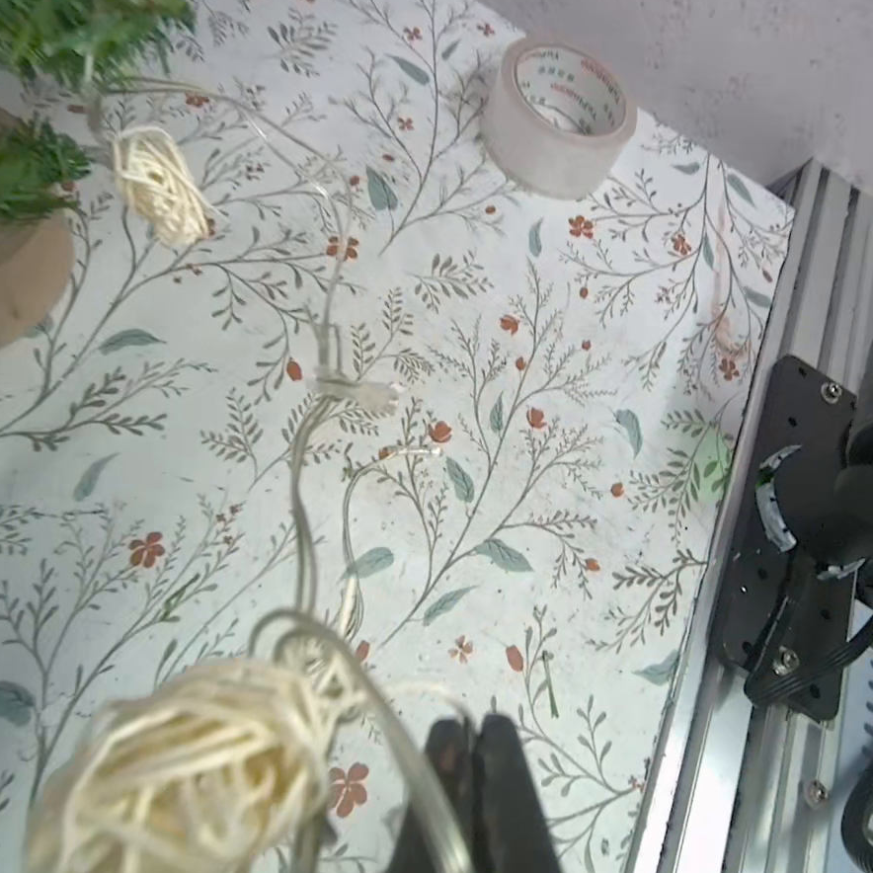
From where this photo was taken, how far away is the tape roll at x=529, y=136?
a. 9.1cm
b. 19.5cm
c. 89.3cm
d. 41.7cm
d. 41.7cm
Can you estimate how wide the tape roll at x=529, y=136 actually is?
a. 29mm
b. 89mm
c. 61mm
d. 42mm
b. 89mm
